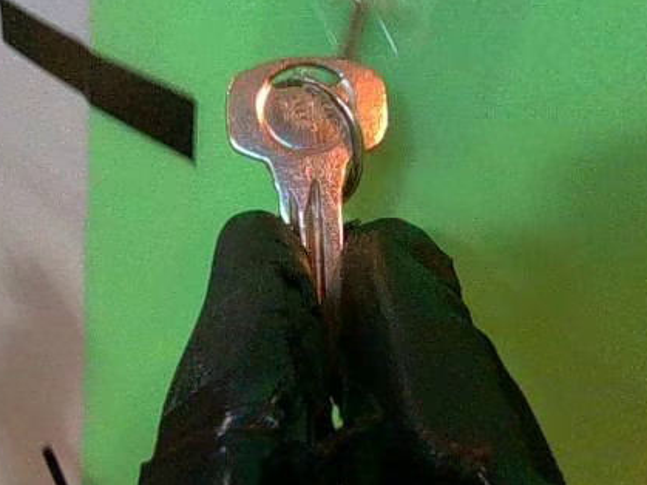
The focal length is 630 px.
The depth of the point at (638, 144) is 9.0 cm.
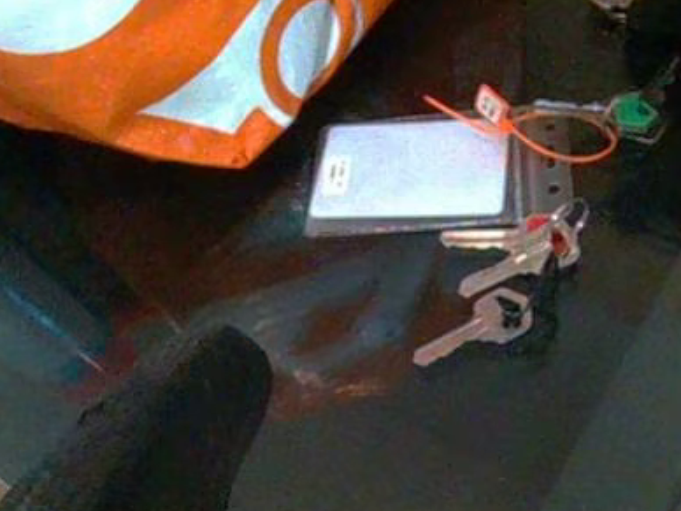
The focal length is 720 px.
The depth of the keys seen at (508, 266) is 25.7 cm.
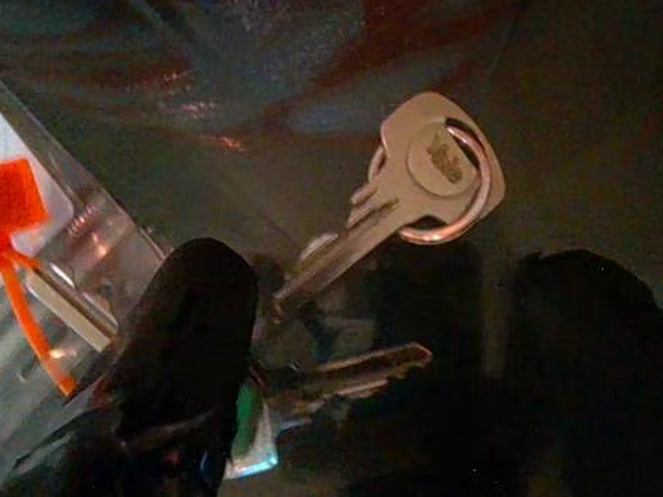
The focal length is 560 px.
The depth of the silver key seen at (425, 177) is 10.3 cm.
